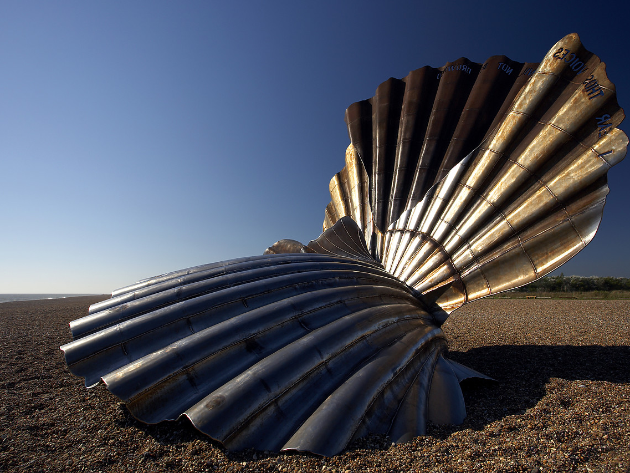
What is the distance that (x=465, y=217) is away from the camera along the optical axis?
6088mm

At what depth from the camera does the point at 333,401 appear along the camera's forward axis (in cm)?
289

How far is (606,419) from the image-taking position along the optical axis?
116 inches

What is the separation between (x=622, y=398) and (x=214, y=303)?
5.08m

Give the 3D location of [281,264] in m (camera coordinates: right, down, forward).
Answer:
(-0.60, 0.50, 5.50)

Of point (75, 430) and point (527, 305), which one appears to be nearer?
point (75, 430)

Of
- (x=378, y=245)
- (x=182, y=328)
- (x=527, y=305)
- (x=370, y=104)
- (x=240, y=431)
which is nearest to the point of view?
(x=240, y=431)

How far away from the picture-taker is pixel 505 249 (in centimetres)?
537

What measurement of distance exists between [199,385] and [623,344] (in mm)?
8308

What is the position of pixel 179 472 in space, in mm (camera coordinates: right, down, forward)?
(-1099, 1916, 2509)

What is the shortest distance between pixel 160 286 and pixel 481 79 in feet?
30.4

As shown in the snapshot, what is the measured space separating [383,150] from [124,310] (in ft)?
26.5

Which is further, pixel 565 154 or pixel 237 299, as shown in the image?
pixel 565 154

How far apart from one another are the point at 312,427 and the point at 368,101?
10769 millimetres

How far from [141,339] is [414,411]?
3222mm

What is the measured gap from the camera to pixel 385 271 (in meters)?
6.46

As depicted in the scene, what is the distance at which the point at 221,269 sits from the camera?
5277 mm

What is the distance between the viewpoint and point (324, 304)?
4231 mm

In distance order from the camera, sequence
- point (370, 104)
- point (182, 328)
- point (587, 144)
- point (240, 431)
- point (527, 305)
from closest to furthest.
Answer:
point (240, 431)
point (182, 328)
point (587, 144)
point (370, 104)
point (527, 305)

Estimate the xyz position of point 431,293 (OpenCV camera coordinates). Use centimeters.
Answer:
(216, 105, 558)

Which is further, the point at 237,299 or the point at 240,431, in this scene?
the point at 237,299

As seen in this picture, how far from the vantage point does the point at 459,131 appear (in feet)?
26.6

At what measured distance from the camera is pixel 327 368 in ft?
10.8
